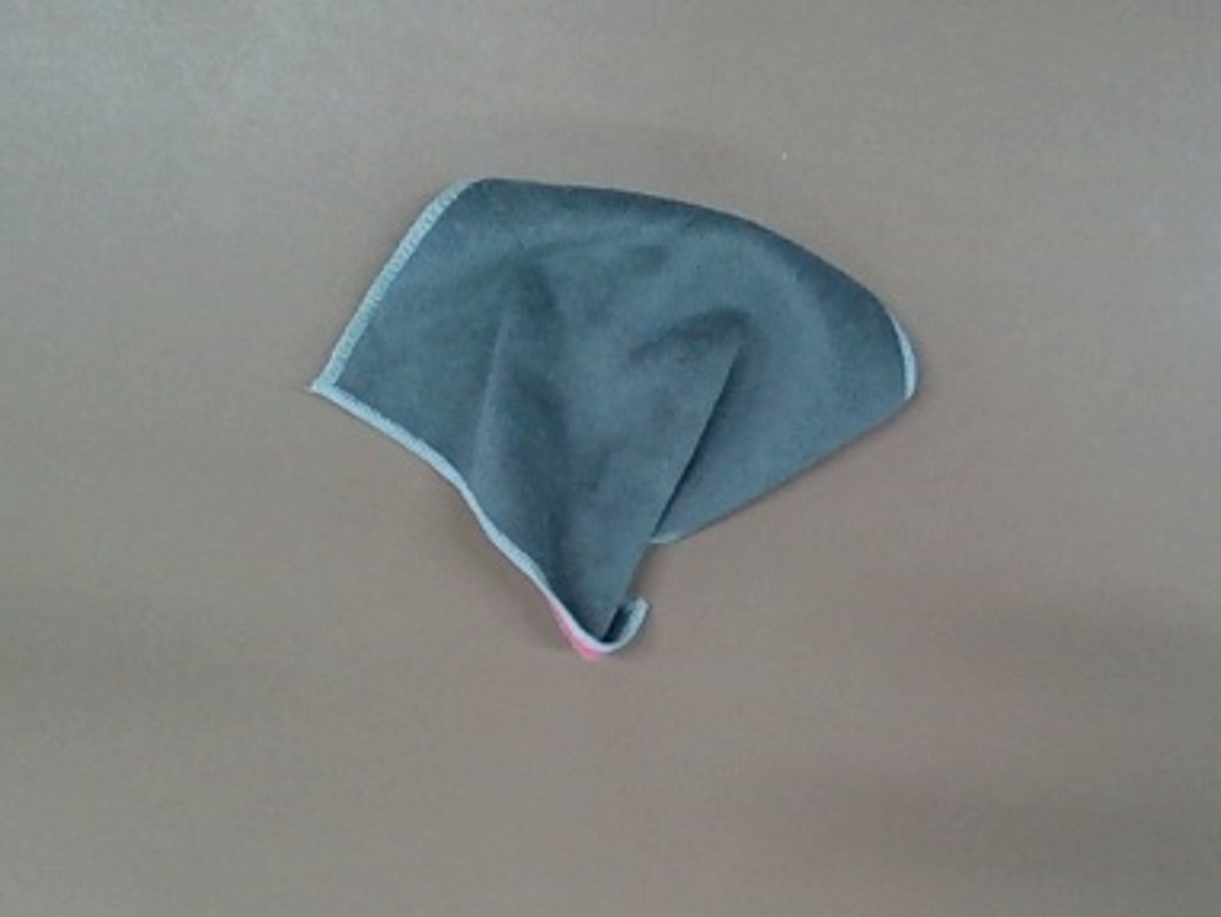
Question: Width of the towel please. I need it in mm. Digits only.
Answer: 184

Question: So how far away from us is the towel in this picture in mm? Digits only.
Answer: 544

